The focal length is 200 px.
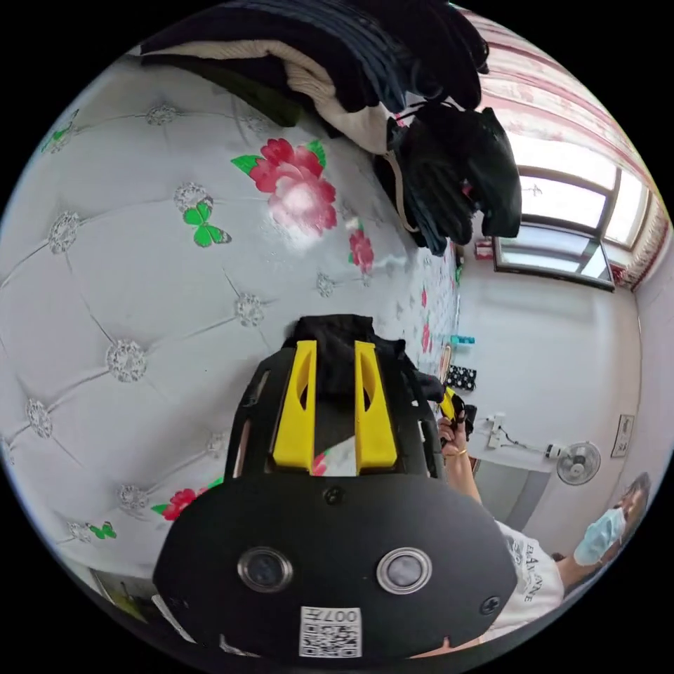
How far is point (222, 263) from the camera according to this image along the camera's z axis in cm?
16.2

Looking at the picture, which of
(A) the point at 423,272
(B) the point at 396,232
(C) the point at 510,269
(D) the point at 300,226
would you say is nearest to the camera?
(D) the point at 300,226

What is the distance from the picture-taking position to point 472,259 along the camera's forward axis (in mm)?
1960

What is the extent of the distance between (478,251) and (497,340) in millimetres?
1011

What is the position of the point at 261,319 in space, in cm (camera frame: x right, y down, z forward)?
(-8.6, -2.7, 20.7)

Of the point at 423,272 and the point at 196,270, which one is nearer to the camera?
the point at 196,270

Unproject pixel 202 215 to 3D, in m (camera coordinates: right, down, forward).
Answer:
(-0.127, -0.119, 0.134)

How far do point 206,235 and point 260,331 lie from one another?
11.5cm

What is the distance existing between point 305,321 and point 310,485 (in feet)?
0.699

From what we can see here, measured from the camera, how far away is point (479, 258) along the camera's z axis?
183.1 centimetres

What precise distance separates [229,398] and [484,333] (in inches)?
90.96

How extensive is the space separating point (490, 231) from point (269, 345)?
0.605 meters

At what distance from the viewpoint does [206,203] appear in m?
0.133

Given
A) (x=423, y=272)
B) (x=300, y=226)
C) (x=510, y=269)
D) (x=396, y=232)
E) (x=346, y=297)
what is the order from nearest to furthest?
1. (x=300, y=226)
2. (x=346, y=297)
3. (x=396, y=232)
4. (x=423, y=272)
5. (x=510, y=269)

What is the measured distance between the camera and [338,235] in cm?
29.2

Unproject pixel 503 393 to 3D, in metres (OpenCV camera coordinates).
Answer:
(1.644, 0.495, 1.539)

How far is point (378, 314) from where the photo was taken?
429 millimetres

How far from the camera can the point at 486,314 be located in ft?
5.907

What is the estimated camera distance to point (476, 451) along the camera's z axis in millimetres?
1531

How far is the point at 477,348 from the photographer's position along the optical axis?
5.882ft

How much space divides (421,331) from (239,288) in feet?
2.406

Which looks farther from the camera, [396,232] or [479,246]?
[479,246]
